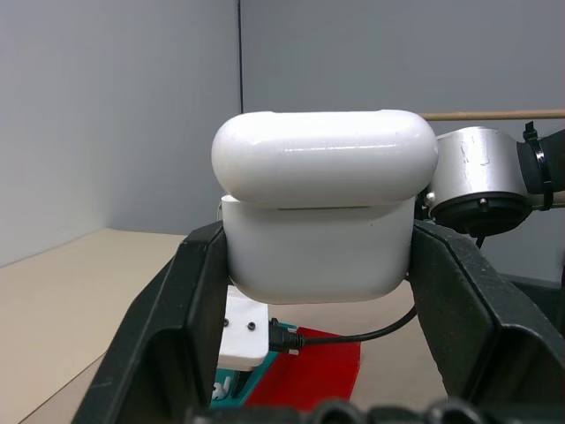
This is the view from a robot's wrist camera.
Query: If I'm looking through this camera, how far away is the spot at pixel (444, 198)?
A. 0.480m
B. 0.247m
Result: B
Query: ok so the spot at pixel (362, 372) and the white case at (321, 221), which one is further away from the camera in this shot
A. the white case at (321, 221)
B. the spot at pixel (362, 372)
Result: B
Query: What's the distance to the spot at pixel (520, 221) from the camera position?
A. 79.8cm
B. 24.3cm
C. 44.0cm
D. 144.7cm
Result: B
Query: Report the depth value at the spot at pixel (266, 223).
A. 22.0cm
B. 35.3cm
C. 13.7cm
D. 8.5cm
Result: D
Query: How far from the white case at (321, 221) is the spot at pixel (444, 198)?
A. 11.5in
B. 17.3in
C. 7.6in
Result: C
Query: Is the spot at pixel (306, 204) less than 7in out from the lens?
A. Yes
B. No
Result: A
